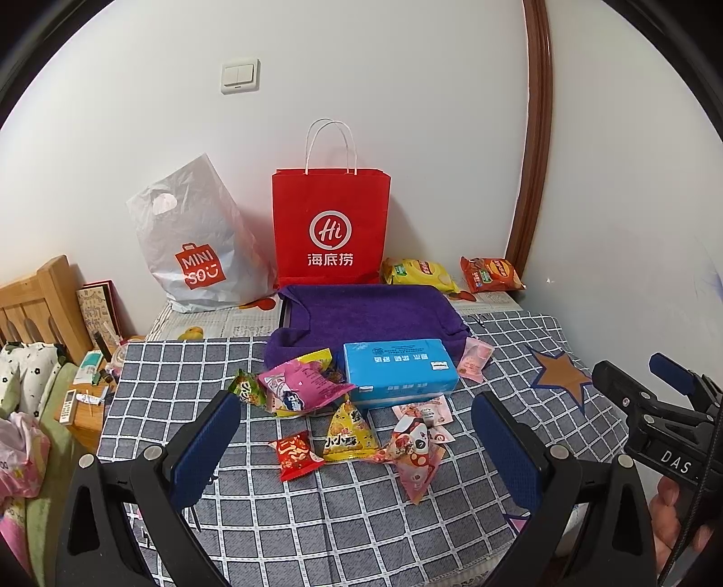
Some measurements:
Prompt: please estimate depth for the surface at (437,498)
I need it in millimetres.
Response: about 268 mm

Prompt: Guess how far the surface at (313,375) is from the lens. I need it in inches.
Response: about 12.8 in

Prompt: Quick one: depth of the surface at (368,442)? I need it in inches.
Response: about 12.5 in

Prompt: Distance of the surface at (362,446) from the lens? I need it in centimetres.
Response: about 31.6 cm

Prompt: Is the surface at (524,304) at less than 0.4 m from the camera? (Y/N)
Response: N

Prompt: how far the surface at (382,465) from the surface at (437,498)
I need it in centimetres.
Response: about 8.0 cm

